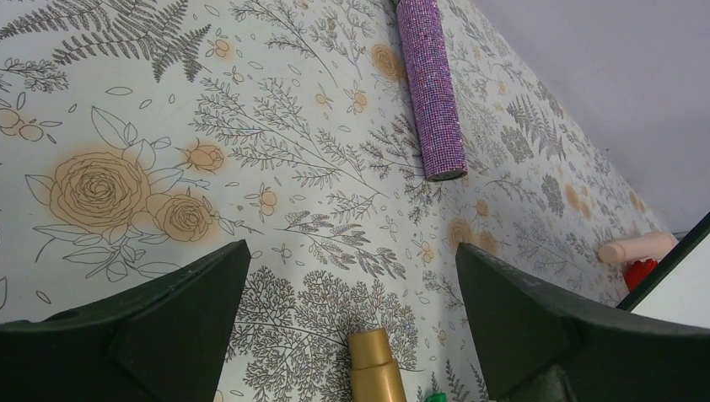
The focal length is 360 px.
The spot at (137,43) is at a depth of 21.0 cm.
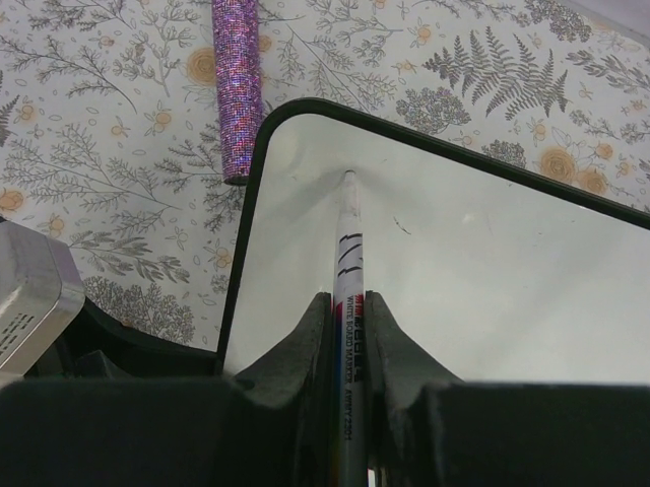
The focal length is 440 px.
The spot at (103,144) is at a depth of 40.6 cm.
